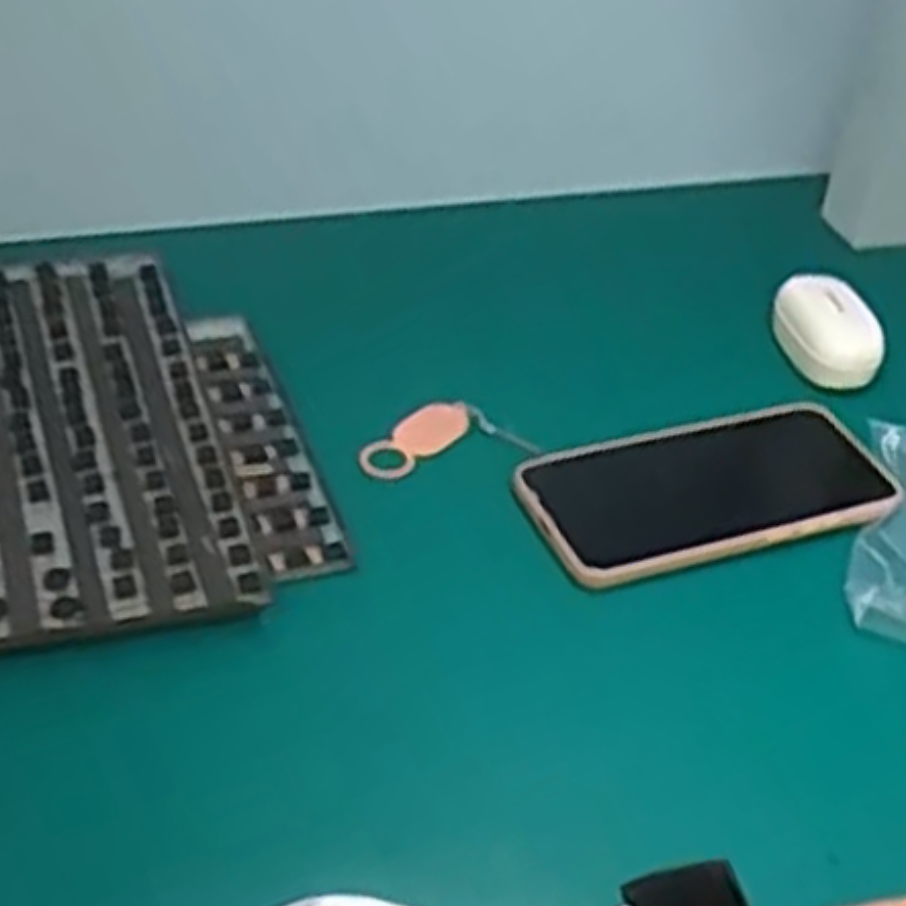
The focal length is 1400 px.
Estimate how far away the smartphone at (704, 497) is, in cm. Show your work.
Edges: (537, 532), (867, 450)
Real span across the line of sight ≈ 14.9 cm
Span in the image = √((867 − 537)² + (532 − 450)²) = 340 px
Depth = focal length × real span / span in the image = 1400 × 14.9 / 340 = 61.4 cm
